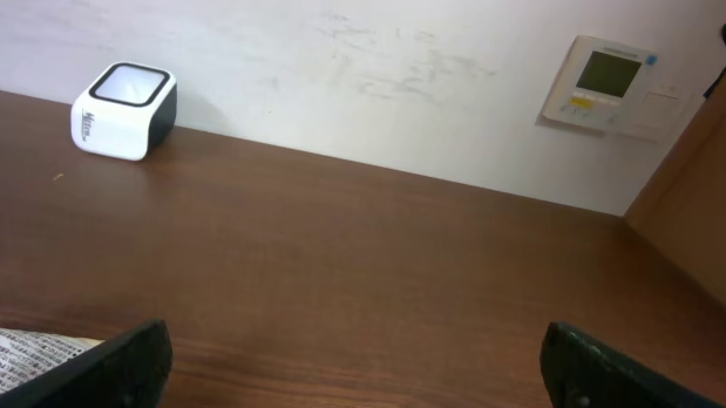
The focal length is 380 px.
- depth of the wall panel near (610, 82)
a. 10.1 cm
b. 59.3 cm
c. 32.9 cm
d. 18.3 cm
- b
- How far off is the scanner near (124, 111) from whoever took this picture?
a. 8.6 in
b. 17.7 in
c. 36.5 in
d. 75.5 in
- b
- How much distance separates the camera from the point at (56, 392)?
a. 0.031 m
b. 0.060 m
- b
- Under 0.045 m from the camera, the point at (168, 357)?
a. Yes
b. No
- b
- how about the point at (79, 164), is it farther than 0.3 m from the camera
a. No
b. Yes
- b
